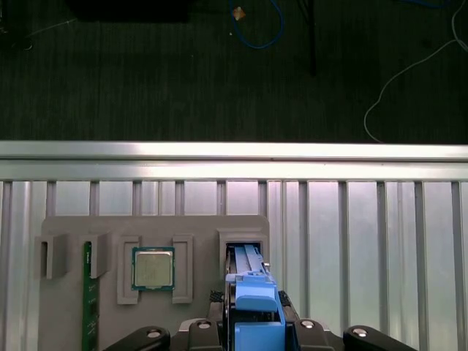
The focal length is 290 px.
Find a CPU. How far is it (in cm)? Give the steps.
Position in the image: (153, 268)
Edges: (132, 268), (174, 268)
Apparent span = 174 - 132 = 42 px
Actual span ≈ 3.6 cm
Depth = focal length · actual span / apparent span = 290 · 3.6 / 42 = 24.9 cm
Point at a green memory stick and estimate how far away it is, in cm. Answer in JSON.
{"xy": [89, 303], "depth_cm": 24.5}
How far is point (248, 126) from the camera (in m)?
1.107
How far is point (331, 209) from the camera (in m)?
0.287
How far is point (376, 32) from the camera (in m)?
1.180
